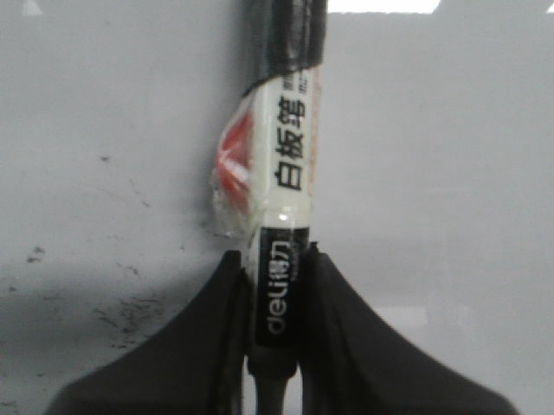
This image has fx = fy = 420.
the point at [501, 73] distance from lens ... 5.0 in
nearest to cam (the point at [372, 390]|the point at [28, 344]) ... The point at [372, 390]
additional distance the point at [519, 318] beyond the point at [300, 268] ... 2.0 in
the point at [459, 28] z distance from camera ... 4.8 in
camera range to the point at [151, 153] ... 5.1 in
